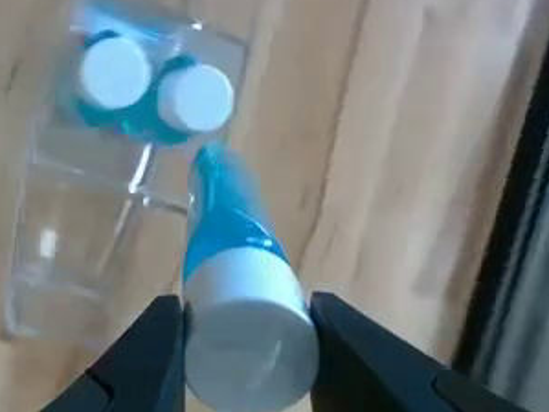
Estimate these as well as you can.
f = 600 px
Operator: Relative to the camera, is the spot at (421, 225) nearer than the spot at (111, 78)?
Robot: no
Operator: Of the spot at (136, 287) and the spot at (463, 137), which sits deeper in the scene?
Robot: spot at (463, 137)
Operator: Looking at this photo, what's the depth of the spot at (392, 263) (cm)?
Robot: 37.8
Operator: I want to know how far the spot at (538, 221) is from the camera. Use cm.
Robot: 40.4
